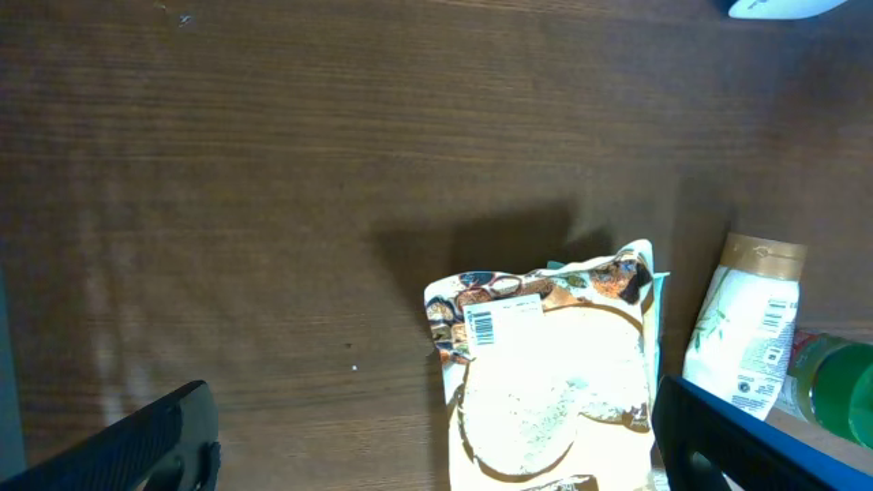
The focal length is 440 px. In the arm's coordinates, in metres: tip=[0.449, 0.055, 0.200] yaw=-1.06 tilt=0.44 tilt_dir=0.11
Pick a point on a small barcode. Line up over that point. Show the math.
Small barcode: pixel (483, 325)
Going straight down, the gripper lands at: (380, 278)
Error right in the picture ≈ 0.063 m
Error up in the picture ≈ -0.026 m
Picture right, in the arm's axes = (cos(yaw), sin(yaw)) = (cos(-1.06), sin(-1.06)) = (0.489, -0.872)
Picture up, in the arm's axes = (-sin(yaw), cos(yaw)) = (0.872, 0.489)
Move = error right × picture right + error up × picture up = 0.063 × (0.489, -0.872) + (-0.026) × (0.872, 0.489) = (0.008, -0.068) m
Goal = tip + move = (0.449, 0.055) + (0.008, -0.068) = (0.457, -0.013) m
Length of the move = √(0.008² + (-0.068)²) = 0.068 m
Already lined up (within 0.02 m)? 0.068 ≥ 0.02, so no
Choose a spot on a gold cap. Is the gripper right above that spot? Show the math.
Gold cap: pixel (765, 258)
Going straight down, the gripper lands at: (380, 278)
Error right in the picture ≈ 0.263 m
Error up in the picture ≈ 0.017 m
Picture right, in the arm's axes = (cos(yaw), sin(yaw)) = (cos(-1.06), sin(-1.06)) = (0.489, -0.872)
Picture up, in the arm's axes = (-sin(yaw), cos(yaw)) = (0.872, 0.489)
Move = error right × picture right + error up × picture up = 0.263 × (0.489, -0.872) + 0.017 × (0.872, 0.489) = (0.143, -0.221) m
Goal = tip + move = (0.449, 0.055) + (0.143, -0.221) = (0.592, -0.166) m
Length of the move = √(0.143² + (-0.221)²) = 0.263 m
Lined up (within 0.02 m)? 0.263 ≥ 0.02, so no
